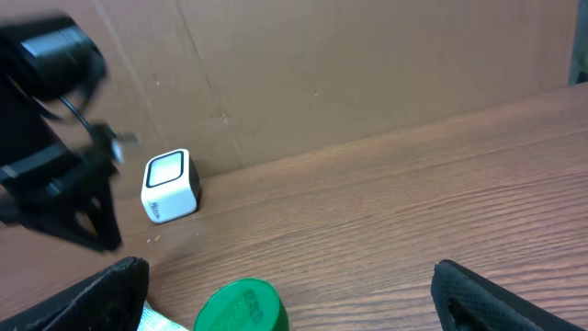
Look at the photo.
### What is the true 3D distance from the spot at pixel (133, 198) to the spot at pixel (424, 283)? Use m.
0.638

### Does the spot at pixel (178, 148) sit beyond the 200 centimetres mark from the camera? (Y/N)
N.

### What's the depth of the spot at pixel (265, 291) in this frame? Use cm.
22.2

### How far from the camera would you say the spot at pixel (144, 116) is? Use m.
0.621

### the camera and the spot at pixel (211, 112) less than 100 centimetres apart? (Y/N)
Y.

